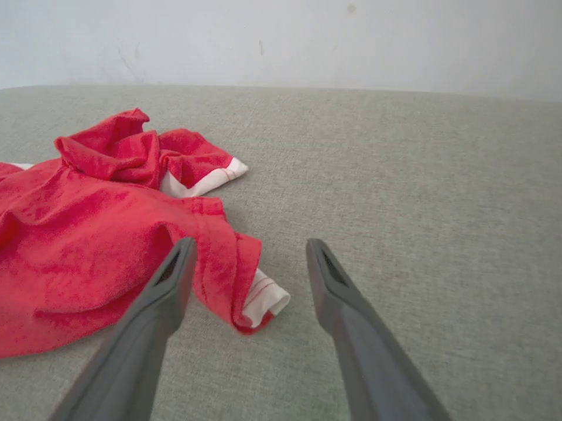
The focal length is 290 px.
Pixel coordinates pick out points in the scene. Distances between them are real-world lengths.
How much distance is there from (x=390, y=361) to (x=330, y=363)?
79 millimetres

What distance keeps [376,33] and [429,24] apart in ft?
0.199

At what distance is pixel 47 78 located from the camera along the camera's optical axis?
55.0 cm

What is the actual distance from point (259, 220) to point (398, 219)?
3.42 inches

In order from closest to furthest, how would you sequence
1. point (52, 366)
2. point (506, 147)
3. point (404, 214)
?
point (52, 366), point (404, 214), point (506, 147)

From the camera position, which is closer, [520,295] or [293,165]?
[520,295]

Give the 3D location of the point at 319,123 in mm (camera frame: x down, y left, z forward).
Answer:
(-80, -35, 267)

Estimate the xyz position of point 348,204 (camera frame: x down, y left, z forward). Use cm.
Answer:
(-0.4, -4.4, 19.6)

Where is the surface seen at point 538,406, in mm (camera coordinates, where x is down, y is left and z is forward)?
(81, -107, 123)

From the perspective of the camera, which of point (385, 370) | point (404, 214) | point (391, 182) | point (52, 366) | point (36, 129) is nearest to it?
point (385, 370)

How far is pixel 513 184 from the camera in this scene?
0.206 meters

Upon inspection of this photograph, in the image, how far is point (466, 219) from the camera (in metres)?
0.186

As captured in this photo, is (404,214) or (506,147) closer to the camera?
(404,214)

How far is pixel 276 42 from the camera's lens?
411 millimetres

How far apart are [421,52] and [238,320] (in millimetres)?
411

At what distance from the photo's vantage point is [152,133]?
0.678ft

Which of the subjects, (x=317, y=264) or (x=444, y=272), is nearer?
(x=317, y=264)

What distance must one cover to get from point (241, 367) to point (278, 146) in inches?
6.64

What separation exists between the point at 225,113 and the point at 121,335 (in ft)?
0.854

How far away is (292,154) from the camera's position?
23.4cm

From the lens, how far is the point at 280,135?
10.06 inches

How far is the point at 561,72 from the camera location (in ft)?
1.197

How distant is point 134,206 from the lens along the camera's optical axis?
0.147 meters
